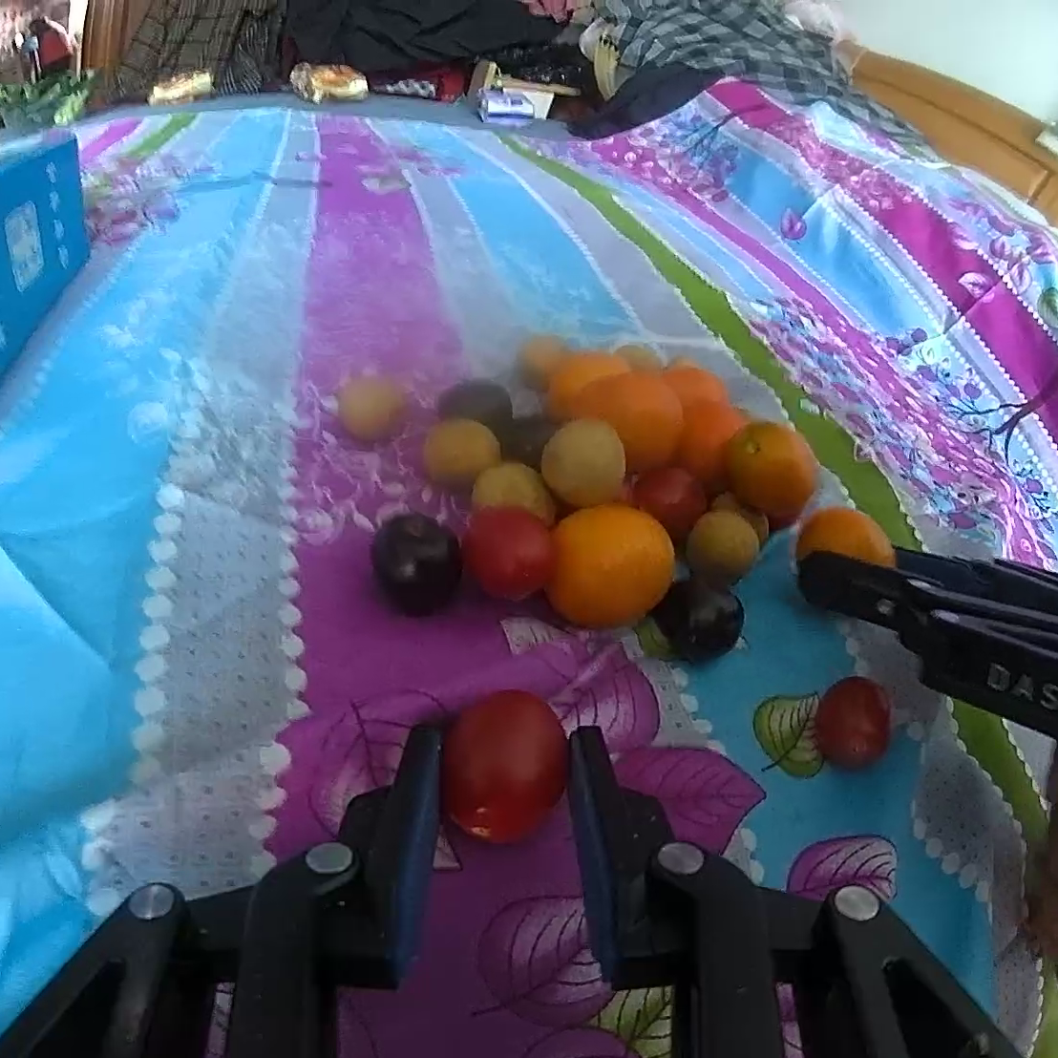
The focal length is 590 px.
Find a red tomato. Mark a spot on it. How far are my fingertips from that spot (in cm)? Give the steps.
Where the fingertips would meet: pixel (495, 760), depth ≈ 13.1 cm
Red tomato: pixel (504, 765), depth ≈ 11.0 cm
Forward = object depth - fingertip depth = 11.0 - 13.1 = -2.1 cm
Right of the fingertips ≈ 0.2 cm
Down from the fingertips ≈ -0.5 cm
Total distance = sqrt(forward^2 + right^2 + down^2) = sqrt((-2.1)^2 + 0.2^2 + (-0.5)^2) = 2.2 cm
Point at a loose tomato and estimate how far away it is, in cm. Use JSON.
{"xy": [853, 722], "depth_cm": 14.5}
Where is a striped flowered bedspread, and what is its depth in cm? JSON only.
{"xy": [240, 478], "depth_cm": 16.3}
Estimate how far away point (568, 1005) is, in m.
0.10
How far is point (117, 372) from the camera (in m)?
0.17
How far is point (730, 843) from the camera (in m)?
0.13
